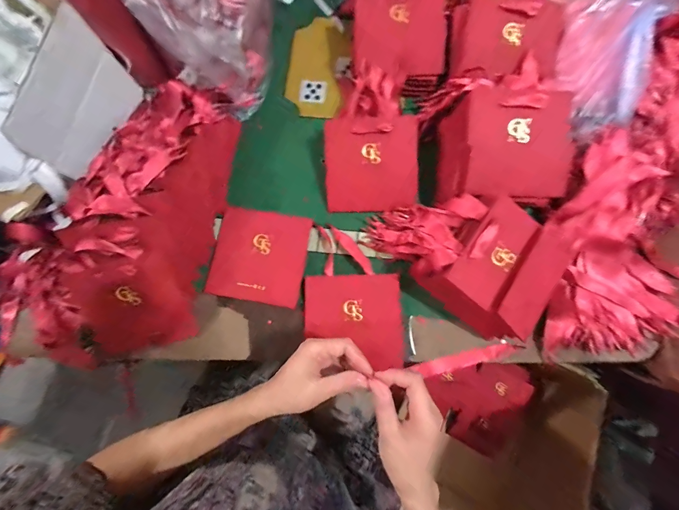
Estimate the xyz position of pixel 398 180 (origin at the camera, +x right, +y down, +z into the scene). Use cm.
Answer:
(9.2, -11.6, 46.9)

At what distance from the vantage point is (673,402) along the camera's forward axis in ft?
2.225

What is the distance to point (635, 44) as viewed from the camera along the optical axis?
403mm

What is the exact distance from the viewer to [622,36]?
0.415 meters

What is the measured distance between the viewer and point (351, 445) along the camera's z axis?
0.493 m

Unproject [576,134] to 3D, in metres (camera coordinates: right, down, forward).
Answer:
(0.340, -0.173, 0.427)

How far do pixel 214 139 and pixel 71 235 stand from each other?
0.776ft

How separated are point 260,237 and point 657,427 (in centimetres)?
98.2

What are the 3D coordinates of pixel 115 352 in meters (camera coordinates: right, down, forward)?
(-0.335, 0.145, 0.445)

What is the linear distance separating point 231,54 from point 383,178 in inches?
10.96

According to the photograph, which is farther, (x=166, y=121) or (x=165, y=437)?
(x=166, y=121)

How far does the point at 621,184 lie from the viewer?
1.328 ft

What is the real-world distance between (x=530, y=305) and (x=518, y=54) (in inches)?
14.68

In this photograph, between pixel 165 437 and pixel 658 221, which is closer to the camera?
pixel 165 437

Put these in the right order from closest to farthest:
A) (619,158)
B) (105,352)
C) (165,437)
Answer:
(165,437), (619,158), (105,352)

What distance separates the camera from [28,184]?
1.246 feet

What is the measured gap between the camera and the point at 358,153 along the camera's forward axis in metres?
0.461

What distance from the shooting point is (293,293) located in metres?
0.453

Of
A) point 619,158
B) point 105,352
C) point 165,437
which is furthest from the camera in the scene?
point 105,352

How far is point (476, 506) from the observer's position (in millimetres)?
776

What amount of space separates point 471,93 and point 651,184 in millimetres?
267

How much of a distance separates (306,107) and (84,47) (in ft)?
1.014

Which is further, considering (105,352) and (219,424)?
(105,352)
